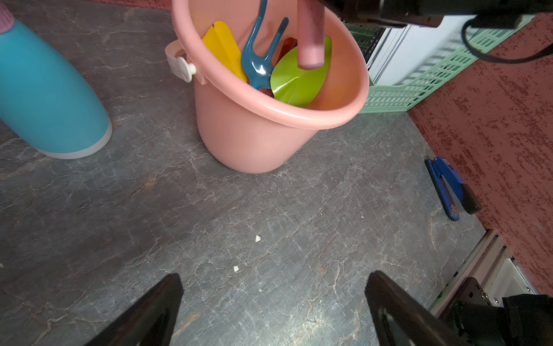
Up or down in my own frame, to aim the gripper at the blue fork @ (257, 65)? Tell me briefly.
The gripper should go up.

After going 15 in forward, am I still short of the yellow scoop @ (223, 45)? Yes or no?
No.

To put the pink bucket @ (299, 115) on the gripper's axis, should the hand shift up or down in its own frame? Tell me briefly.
Go up.

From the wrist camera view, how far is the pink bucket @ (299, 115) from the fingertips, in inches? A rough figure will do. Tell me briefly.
The pink bucket @ (299, 115) lies roughly 5 in from the fingertips.

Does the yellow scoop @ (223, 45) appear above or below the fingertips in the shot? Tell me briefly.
The yellow scoop @ (223, 45) appears above the fingertips in the shot.

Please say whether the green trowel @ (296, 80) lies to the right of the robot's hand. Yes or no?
Yes.

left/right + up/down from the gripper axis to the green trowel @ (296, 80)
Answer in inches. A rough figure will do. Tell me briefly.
It's 1 in to the right and 3 in up.

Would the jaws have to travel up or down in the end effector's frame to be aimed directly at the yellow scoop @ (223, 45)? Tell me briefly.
Shift up.

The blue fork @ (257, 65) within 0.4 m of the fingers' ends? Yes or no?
Yes.

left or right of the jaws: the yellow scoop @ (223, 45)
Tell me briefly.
The yellow scoop @ (223, 45) is positioned to the gripper's left.

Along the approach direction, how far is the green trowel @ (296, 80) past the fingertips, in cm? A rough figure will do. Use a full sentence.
The fingertips would draw level with the green trowel @ (296, 80) after a forward move of 26 cm.

